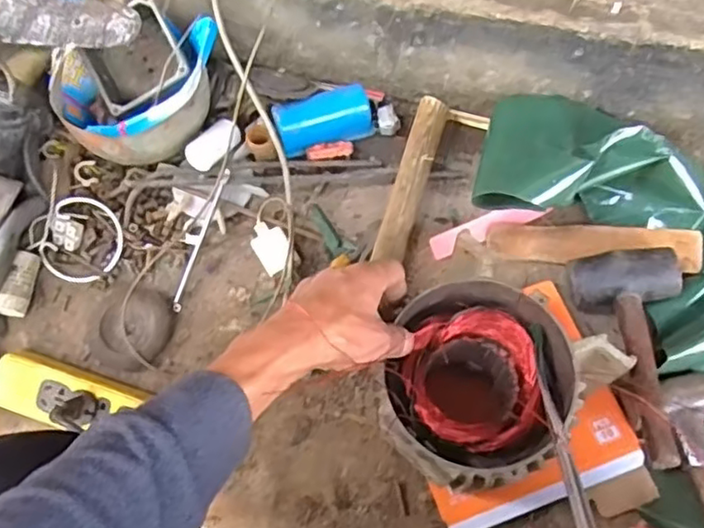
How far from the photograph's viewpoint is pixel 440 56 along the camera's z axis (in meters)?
0.722

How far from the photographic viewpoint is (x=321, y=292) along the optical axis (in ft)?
1.477

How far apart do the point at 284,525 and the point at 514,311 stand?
314 millimetres

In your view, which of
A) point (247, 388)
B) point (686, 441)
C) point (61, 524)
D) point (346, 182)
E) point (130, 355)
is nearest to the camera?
point (61, 524)

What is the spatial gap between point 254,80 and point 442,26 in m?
0.224

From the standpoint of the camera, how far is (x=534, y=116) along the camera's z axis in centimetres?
68.9

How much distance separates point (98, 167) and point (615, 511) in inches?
26.45

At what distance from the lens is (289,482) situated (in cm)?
64.8

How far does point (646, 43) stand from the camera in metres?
0.631

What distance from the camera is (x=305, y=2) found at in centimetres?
70.2

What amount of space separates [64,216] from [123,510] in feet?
1.641

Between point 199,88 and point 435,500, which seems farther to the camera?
point 199,88

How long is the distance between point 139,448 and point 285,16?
0.545 meters

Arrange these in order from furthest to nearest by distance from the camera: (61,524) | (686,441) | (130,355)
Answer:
(130,355) > (686,441) > (61,524)

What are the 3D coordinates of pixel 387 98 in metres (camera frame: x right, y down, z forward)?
(0.046, -0.210, 0.807)

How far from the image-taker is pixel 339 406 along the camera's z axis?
66.9 cm

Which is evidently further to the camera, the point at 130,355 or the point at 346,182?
the point at 346,182

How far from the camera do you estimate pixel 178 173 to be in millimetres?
761

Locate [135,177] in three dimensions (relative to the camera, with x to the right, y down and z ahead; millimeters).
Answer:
(-256, -103, 751)

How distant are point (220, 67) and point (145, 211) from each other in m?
0.199

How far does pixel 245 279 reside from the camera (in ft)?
2.406

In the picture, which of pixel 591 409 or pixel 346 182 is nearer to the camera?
pixel 591 409

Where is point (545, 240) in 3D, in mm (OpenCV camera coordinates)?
(217, -26, 717)
